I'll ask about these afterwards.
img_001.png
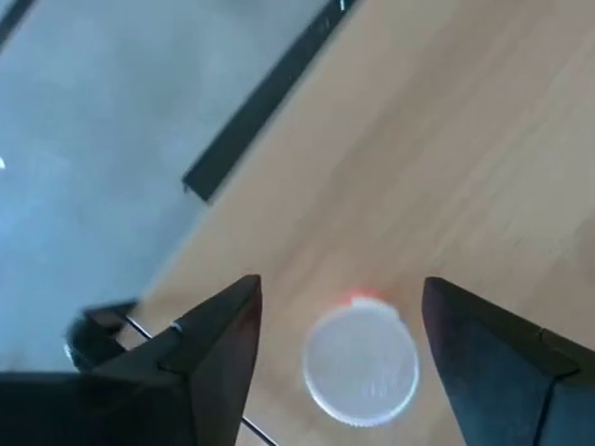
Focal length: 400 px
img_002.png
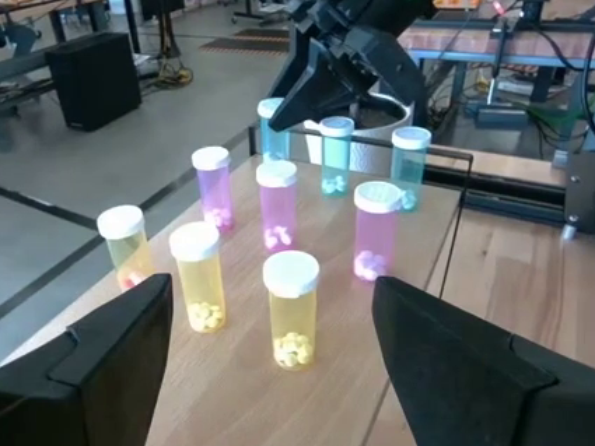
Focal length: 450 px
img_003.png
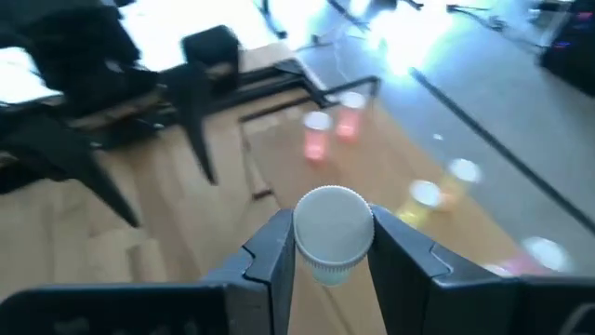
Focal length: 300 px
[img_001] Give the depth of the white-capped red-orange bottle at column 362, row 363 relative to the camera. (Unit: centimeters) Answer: approx. 8.7 cm
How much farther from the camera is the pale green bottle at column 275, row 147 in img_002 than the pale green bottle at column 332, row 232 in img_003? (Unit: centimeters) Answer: 31.1 cm
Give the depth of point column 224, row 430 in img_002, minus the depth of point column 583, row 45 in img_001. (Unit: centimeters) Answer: 7.3 cm
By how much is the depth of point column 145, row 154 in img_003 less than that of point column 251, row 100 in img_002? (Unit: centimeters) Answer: 302.0 cm
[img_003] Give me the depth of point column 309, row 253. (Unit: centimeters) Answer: approx. 9.1 cm
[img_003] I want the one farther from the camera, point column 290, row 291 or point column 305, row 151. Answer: point column 305, row 151
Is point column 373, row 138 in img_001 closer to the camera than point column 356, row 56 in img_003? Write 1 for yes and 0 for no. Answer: 1
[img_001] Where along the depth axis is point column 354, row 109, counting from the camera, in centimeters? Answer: approx. 15.2 cm
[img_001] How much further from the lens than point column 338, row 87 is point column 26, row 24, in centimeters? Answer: approx. 52.0 cm
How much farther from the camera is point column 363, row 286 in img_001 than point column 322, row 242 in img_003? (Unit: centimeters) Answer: 5.4 cm
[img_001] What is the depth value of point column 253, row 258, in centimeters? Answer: approx. 15.4 cm
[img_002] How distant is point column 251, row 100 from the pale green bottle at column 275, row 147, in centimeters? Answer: approx. 329.7 cm
